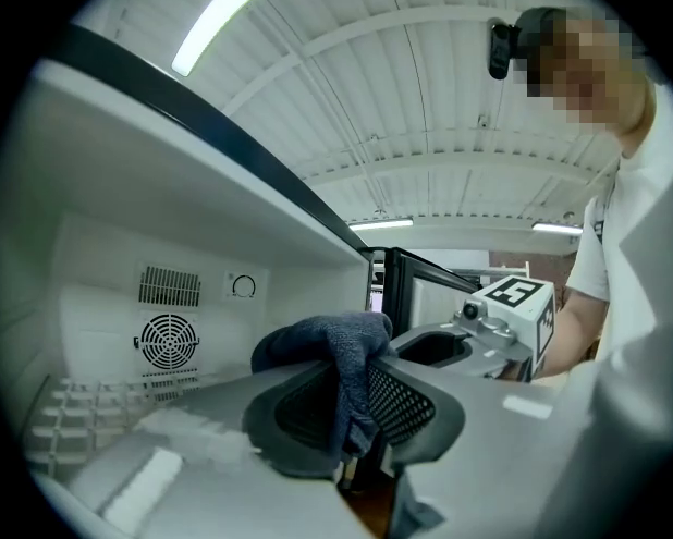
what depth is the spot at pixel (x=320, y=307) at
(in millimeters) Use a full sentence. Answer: Seen from the camera, the spot at pixel (x=320, y=307) lies at a depth of 258 millimeters.
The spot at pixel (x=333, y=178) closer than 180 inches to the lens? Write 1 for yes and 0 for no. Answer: 1
